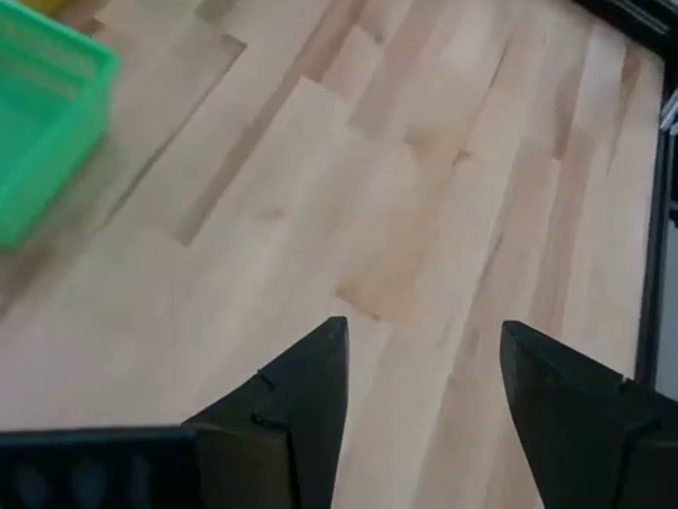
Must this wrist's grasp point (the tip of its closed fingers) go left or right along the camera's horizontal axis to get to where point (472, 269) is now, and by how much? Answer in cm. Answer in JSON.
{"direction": "right", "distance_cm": 7.3}

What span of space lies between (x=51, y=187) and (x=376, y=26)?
0.269m

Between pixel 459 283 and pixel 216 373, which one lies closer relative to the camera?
pixel 216 373

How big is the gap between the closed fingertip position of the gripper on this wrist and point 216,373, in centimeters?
17.6

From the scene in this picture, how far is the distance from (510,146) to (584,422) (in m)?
0.342

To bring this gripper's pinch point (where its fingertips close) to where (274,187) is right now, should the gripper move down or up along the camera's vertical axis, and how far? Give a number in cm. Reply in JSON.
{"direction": "up", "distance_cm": 6.3}

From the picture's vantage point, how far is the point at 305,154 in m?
0.318

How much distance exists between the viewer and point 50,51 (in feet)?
0.826

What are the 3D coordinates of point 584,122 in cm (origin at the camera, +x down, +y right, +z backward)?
(-12.4, 23.0, -40.6)

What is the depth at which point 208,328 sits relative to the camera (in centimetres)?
26.2

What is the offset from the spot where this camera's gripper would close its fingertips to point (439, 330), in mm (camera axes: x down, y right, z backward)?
(29, 45, -187)

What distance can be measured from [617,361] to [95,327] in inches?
13.52

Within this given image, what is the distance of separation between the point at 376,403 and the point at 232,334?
0.302 ft

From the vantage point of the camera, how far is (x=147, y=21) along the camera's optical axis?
324mm

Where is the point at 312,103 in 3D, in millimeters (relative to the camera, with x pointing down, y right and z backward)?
(-109, -18, -335)

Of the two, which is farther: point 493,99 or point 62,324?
point 493,99

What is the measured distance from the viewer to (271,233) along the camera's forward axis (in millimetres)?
291

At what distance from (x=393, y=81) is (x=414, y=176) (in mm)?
86

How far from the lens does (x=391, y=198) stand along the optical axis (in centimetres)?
32.2

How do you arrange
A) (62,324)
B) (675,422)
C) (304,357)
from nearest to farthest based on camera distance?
1. (675,422)
2. (304,357)
3. (62,324)

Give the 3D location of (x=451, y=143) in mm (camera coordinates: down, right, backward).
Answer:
(-88, 89, -355)

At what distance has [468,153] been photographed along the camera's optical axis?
0.356 meters

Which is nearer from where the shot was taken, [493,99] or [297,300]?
[297,300]

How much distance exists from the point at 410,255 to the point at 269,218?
96 millimetres

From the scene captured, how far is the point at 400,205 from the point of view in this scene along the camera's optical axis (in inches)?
12.67

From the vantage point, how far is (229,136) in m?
0.308

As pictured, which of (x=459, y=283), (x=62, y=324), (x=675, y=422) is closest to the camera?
(x=675, y=422)
